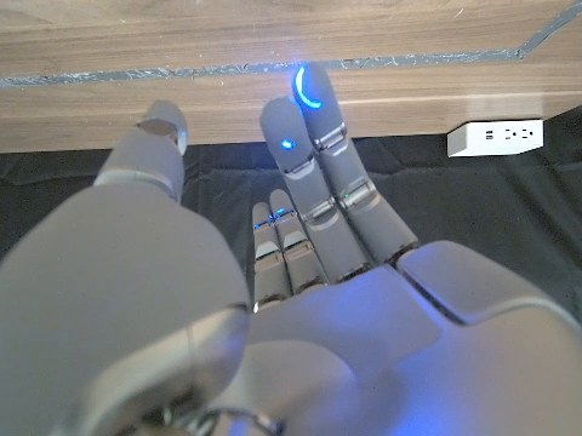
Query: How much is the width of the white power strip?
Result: around 59 millimetres
